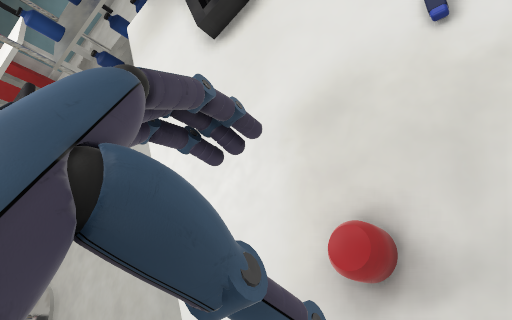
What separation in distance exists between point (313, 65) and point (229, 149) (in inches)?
7.39

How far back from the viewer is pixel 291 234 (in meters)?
0.313

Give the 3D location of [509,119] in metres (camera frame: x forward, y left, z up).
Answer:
(0.232, -0.176, 0.028)

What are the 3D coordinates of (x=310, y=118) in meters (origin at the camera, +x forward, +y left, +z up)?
(0.344, -0.056, 0.043)

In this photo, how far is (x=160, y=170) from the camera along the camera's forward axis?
0.091 m

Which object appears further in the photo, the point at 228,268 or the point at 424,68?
the point at 424,68

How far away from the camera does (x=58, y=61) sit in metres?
1.750

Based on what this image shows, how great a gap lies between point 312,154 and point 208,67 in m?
0.252

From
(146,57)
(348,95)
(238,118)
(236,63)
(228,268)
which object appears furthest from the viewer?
(146,57)

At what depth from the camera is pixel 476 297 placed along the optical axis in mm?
211

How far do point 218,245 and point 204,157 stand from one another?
0.134 meters

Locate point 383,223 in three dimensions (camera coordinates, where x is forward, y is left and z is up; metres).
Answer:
(0.263, -0.100, -0.050)

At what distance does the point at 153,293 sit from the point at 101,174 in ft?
5.664

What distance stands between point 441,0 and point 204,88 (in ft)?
0.765

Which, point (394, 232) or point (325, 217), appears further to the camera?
point (325, 217)

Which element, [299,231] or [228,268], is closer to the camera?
[228,268]

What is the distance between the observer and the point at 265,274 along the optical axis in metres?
0.114

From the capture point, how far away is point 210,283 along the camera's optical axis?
0.096 meters

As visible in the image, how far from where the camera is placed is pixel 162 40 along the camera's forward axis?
2.078 feet

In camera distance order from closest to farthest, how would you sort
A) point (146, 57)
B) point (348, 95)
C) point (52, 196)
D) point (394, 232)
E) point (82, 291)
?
point (52, 196) < point (394, 232) < point (348, 95) < point (146, 57) < point (82, 291)

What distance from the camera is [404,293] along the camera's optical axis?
0.780ft

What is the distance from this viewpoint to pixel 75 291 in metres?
2.098

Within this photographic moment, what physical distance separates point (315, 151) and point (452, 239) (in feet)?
0.456
